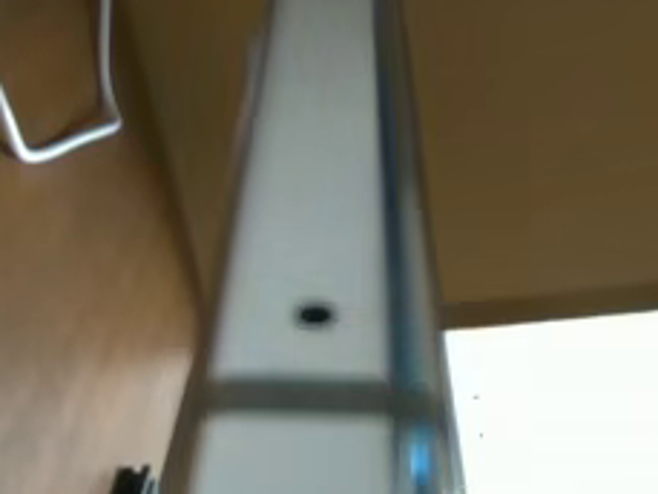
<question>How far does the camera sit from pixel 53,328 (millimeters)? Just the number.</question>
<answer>598</answer>
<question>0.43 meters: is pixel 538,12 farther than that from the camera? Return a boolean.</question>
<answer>true</answer>
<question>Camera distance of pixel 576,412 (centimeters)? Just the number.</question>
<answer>286.3</answer>
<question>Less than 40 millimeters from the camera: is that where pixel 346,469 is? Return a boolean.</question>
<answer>false</answer>
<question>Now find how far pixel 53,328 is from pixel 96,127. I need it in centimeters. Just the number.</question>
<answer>19.1</answer>
